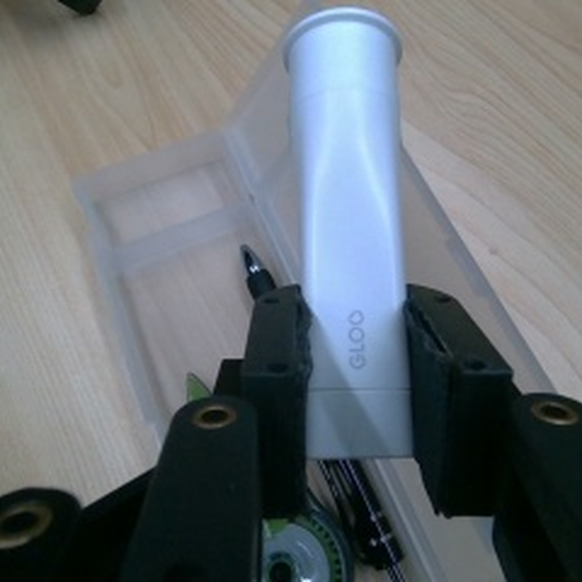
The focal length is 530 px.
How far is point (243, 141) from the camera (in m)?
0.264
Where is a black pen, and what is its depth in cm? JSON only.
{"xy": [362, 517], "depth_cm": 18.9}
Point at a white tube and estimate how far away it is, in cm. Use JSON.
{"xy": [345, 42], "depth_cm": 11.7}
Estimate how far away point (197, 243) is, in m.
0.242
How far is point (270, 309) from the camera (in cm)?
9.7
